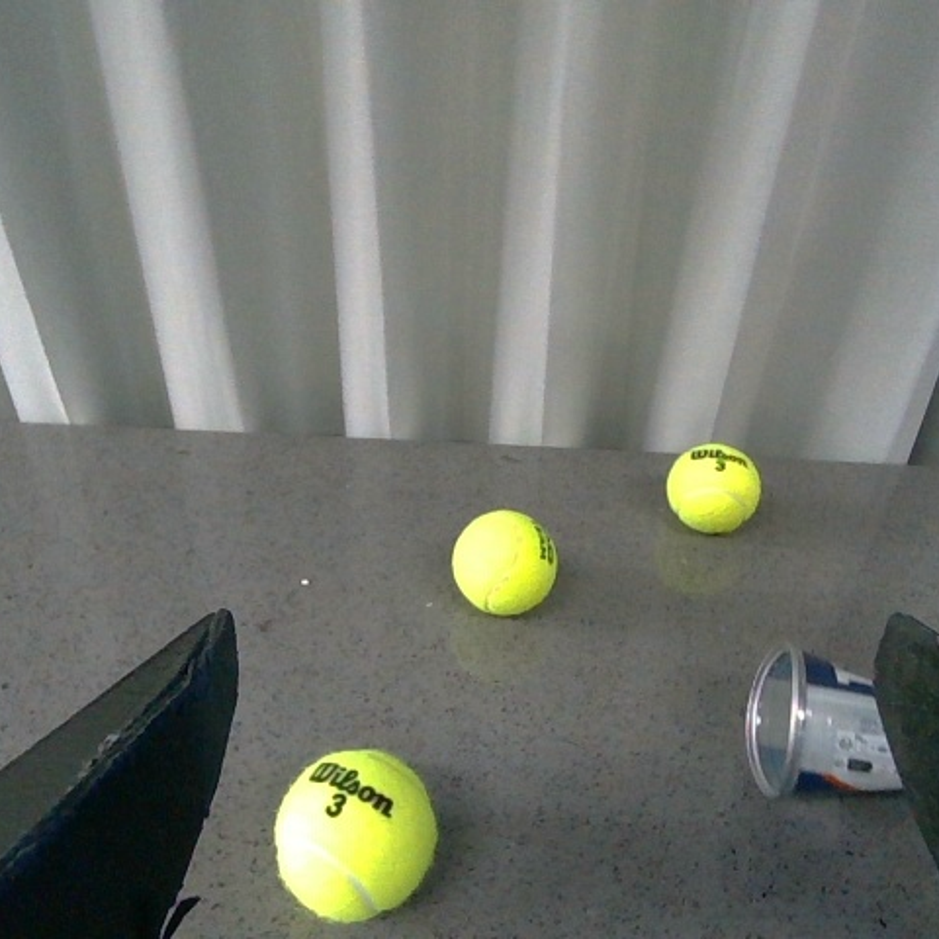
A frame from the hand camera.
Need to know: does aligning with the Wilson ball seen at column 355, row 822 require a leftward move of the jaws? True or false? true
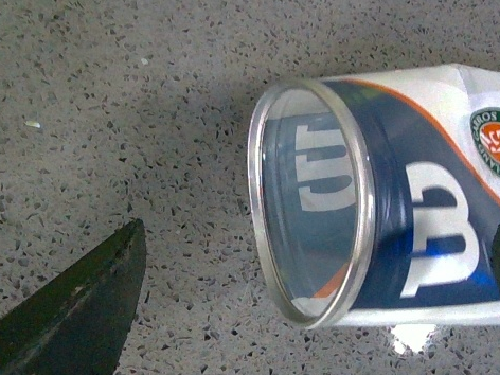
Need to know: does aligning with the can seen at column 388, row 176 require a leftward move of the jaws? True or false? false
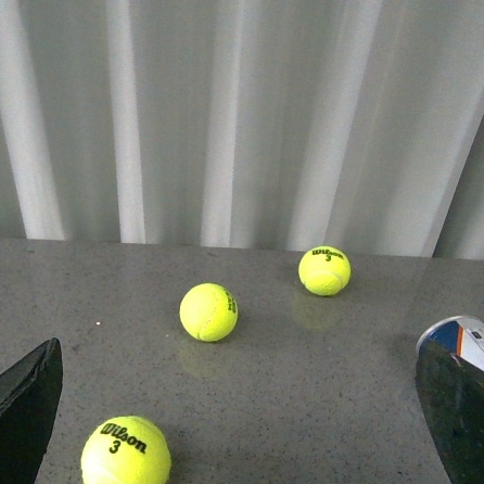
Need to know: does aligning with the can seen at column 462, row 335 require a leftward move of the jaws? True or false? false
